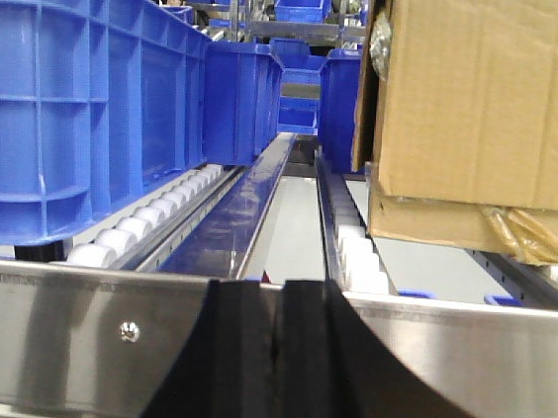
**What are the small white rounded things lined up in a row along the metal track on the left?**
They look like the rollers or wheels of a roller track.

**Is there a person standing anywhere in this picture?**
No, nobody is visible.

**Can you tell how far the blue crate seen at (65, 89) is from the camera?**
11.8 inches

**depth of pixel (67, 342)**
9.1 inches

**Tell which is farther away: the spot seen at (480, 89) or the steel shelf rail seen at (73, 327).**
the spot seen at (480, 89)

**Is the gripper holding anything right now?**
No, it doesn't appear to be.

